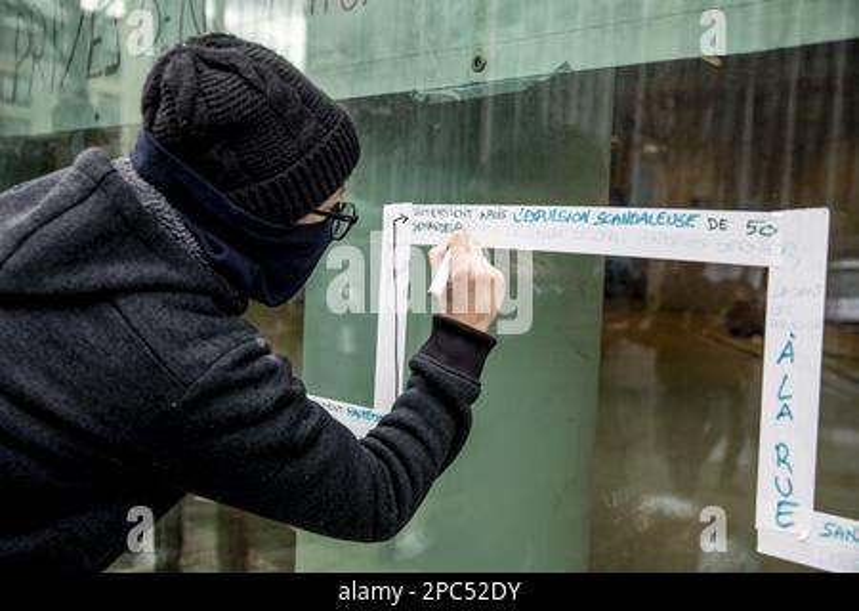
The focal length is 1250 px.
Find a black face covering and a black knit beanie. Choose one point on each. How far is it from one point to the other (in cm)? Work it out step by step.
Black face covering: at (233, 230), depth ≈ 142.3 cm
Black knit beanie: at (251, 125), depth ≈ 138.2 cm
Difference across the image ≈ 11.6 cm
Depth difference = 142.3 - 138.2 = 4.1 cm
Straight-line distance = √(difference across the image² + depth difference²) = √(11.6² + 4.1²) = 12.3 cm
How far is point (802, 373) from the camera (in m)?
1.50
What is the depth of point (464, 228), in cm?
182.9
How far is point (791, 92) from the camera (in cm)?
167.1
